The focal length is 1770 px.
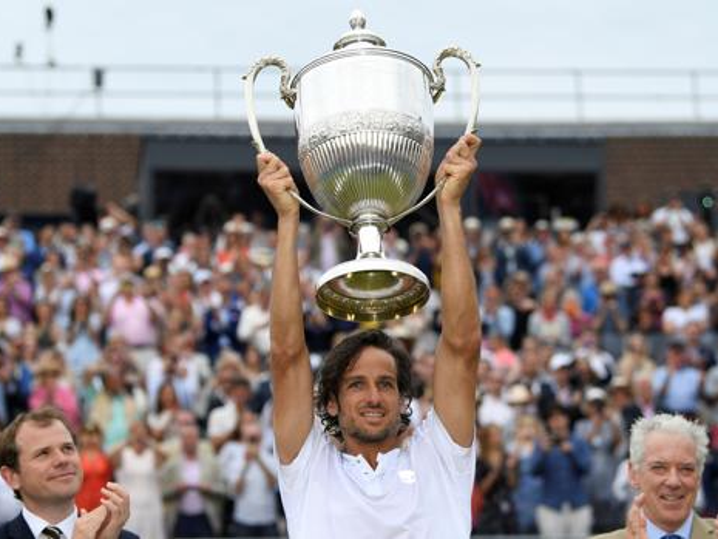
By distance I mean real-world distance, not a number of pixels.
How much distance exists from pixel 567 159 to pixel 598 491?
13923 mm

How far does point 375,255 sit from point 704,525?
5.16 ft

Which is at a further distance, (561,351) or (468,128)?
(561,351)

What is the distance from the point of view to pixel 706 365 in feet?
48.7

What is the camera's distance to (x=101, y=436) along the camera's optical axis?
12518 mm

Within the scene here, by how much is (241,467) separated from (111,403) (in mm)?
1253

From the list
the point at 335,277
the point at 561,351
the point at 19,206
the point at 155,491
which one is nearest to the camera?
the point at 335,277

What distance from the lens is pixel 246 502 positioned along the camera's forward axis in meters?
12.7

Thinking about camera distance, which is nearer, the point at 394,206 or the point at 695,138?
the point at 394,206

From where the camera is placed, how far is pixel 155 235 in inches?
701

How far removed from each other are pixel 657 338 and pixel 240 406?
15.3ft

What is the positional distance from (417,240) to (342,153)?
40.2ft

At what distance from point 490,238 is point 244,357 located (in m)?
4.68

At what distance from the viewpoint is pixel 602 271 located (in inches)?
680

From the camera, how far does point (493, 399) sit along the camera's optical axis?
45.2ft

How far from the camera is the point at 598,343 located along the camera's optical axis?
16.0 metres

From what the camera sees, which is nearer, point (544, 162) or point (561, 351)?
point (561, 351)

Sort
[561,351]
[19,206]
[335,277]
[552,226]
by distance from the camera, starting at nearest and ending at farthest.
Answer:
[335,277], [561,351], [552,226], [19,206]

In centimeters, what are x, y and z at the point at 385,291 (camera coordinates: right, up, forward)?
(8, -7, 547)

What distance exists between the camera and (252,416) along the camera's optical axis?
42.3 ft

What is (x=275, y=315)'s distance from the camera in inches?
212

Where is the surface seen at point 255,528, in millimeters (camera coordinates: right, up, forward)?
(-740, -1857, 12692)

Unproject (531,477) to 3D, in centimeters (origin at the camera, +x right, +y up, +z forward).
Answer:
(125, -151, 1281)
